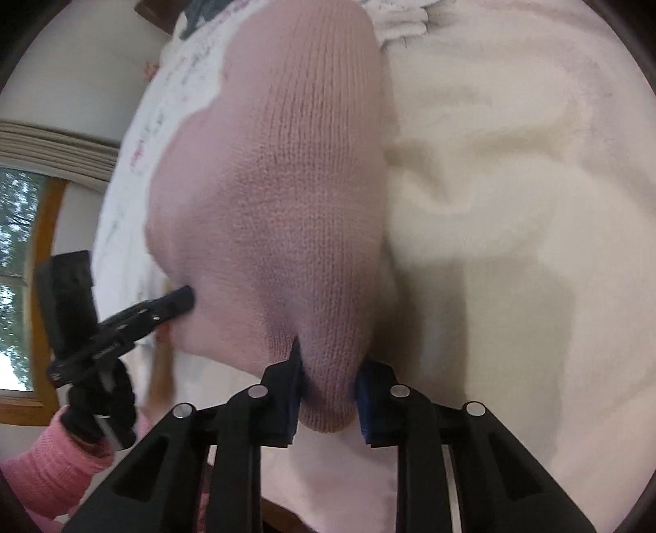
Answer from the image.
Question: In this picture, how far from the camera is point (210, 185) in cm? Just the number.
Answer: 13.0

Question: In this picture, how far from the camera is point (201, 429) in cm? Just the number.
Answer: 6.1

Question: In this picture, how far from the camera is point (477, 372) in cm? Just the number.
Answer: 10.1

